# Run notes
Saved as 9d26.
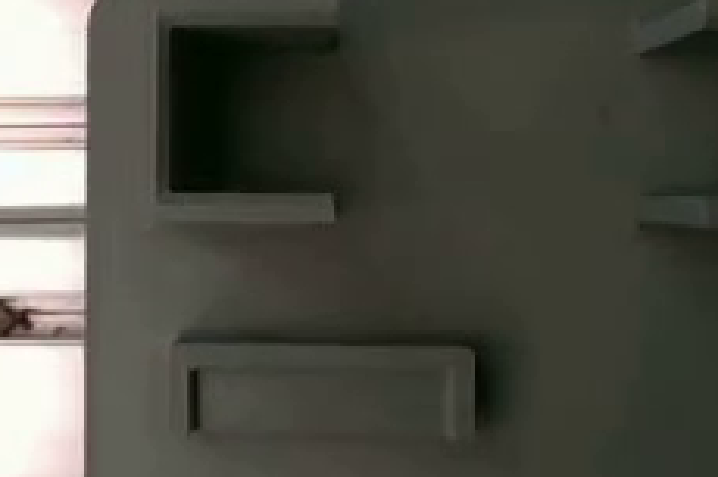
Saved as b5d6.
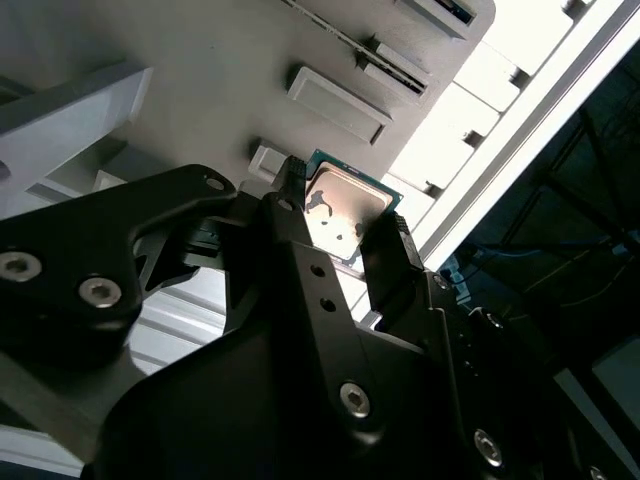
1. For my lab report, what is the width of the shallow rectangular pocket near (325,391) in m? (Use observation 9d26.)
Approximately 0.018 m.
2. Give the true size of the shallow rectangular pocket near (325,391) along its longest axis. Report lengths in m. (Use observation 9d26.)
Approximately 0.058 m.
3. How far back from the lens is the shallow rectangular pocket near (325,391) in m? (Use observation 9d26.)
Approximately 0.236 m.
